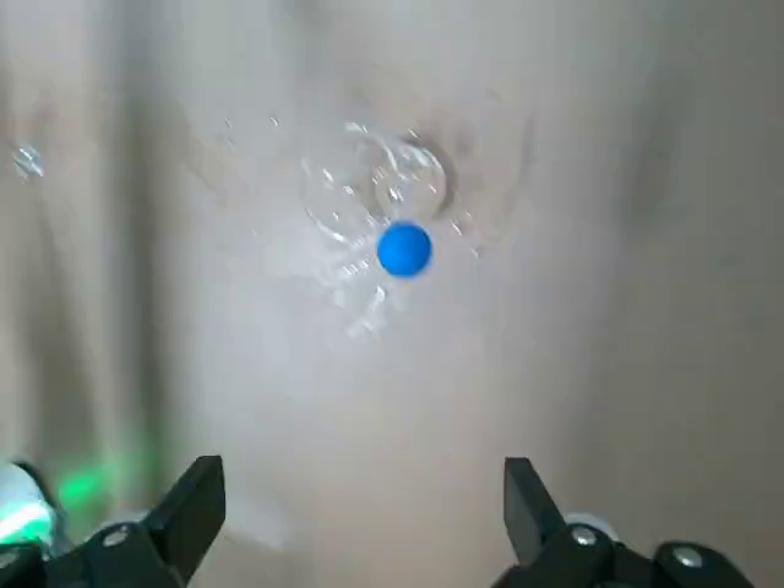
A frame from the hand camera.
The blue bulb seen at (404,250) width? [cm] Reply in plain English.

The estimated width of the blue bulb seen at (404,250) is 3.3 centimetres.

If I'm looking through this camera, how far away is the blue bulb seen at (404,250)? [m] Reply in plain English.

From where the picture was taken, the blue bulb seen at (404,250) is about 0.289 metres away.

